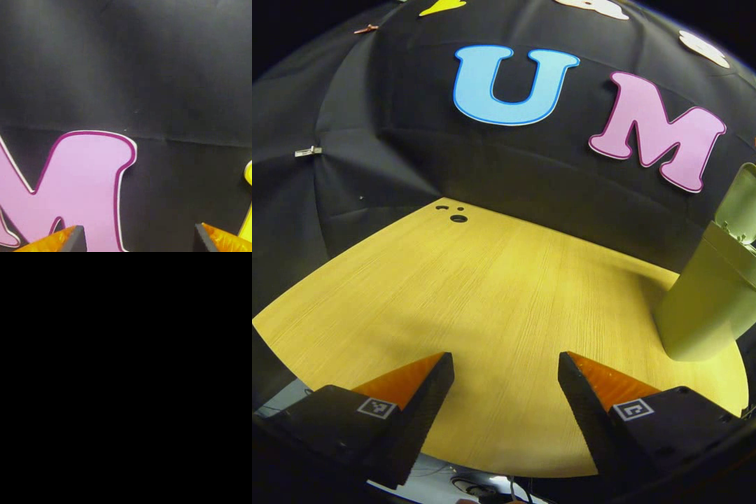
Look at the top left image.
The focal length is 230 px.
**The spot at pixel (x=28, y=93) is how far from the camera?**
Close to 32.1 cm.

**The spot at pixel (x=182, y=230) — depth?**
Roughly 32.6 cm from the viewpoint.

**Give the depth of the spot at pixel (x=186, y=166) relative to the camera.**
About 31.0 cm.

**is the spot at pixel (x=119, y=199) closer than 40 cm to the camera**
yes

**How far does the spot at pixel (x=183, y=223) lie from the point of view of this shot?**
Somewhere near 32.4 cm.

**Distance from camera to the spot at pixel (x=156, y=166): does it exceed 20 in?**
no

